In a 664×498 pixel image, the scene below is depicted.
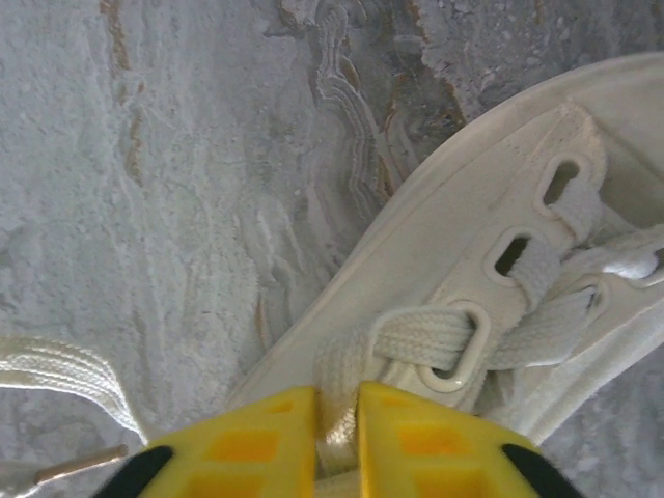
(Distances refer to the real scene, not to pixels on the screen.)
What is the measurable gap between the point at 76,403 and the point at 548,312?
0.664ft

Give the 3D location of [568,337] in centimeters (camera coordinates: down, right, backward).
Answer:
(2.2, 6.0, -10.2)

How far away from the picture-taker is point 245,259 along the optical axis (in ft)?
0.595

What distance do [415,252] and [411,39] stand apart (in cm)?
10.6

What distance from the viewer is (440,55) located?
0.574 ft

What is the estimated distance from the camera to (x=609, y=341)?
11.6 cm

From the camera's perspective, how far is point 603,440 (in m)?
0.167

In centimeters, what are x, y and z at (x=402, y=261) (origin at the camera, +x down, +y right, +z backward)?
(0.4, 2.1, -12.5)

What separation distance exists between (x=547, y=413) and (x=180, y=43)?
206 millimetres

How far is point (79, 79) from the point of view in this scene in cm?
18.9

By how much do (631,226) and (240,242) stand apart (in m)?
0.144

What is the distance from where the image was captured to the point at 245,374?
0.181 metres

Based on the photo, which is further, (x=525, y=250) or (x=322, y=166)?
(x=322, y=166)

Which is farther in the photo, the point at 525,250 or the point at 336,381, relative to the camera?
the point at 525,250

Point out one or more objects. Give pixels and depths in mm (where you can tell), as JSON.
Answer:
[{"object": "flat lace strand", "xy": [415, 337]}, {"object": "loose lace", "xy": [62, 371]}, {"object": "eyelets", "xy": [469, 348], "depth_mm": 97}]

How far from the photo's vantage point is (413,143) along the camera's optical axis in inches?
6.91

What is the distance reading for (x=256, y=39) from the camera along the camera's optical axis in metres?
0.182
